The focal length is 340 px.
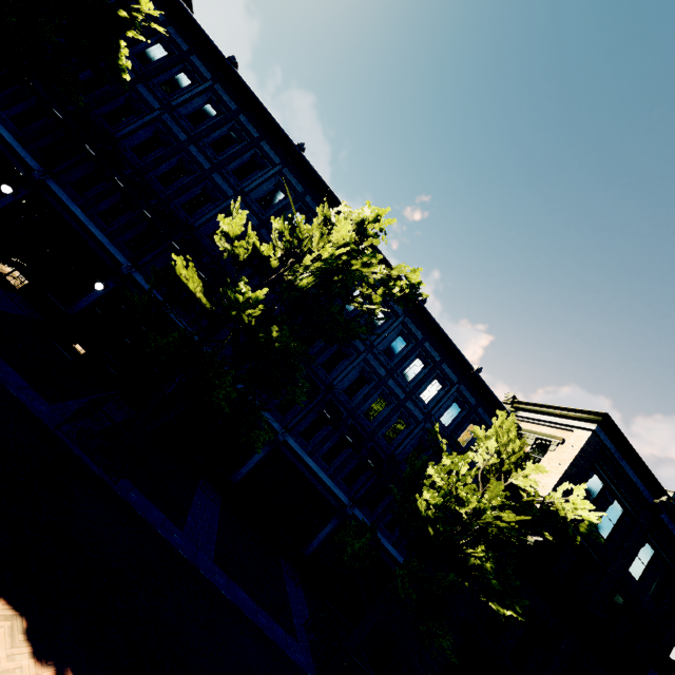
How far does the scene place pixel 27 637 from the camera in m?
4.53

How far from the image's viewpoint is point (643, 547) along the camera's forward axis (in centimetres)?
1697

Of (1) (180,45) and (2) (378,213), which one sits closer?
(2) (378,213)

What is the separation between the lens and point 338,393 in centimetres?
1722

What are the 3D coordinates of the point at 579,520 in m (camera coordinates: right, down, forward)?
(11.26, 8.51, 15.70)

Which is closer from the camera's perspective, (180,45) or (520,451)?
(520,451)

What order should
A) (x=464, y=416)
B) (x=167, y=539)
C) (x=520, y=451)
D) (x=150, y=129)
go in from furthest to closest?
(x=464, y=416) > (x=150, y=129) > (x=520, y=451) > (x=167, y=539)

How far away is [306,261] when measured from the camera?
28.5 ft

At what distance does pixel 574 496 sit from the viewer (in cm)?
1008

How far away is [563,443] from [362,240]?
48.0ft

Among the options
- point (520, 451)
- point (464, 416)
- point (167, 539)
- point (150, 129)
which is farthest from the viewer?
point (464, 416)

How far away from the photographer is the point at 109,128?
15.1 metres

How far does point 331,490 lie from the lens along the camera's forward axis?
16359 mm

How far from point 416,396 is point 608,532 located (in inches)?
431

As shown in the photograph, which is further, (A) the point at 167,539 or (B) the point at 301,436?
(B) the point at 301,436

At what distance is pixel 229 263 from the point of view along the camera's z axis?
16.1 metres

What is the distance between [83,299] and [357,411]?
13259mm

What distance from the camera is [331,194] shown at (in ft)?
56.2

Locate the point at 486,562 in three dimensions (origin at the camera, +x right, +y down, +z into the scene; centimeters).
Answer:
(493, 744, 1116)

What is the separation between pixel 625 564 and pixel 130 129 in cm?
3109

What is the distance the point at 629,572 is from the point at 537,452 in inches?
262

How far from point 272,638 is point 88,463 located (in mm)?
6811

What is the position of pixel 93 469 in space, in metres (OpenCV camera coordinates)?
(-6.04, 3.28, 8.35)
